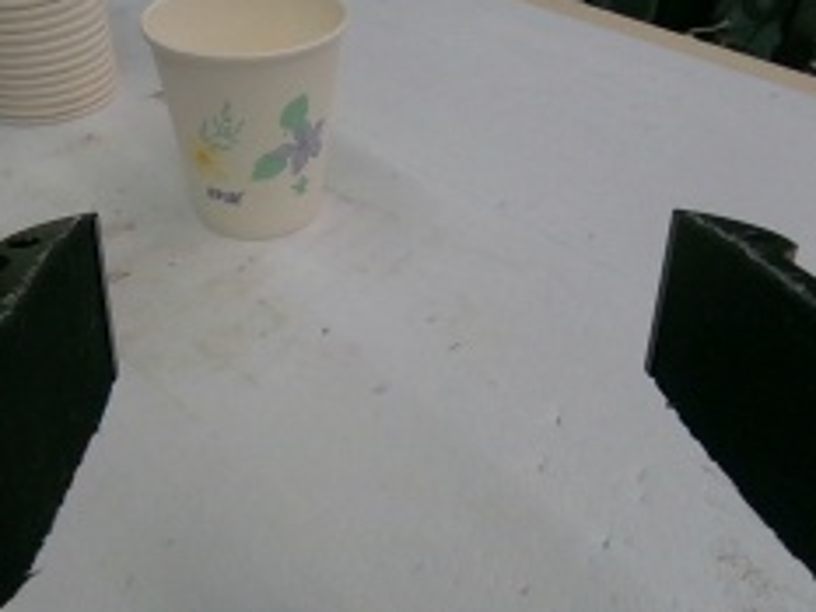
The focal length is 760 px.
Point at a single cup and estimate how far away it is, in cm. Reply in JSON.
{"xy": [250, 99], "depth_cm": 25.5}
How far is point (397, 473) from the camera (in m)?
0.22
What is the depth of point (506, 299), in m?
0.28
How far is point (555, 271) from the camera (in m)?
0.29
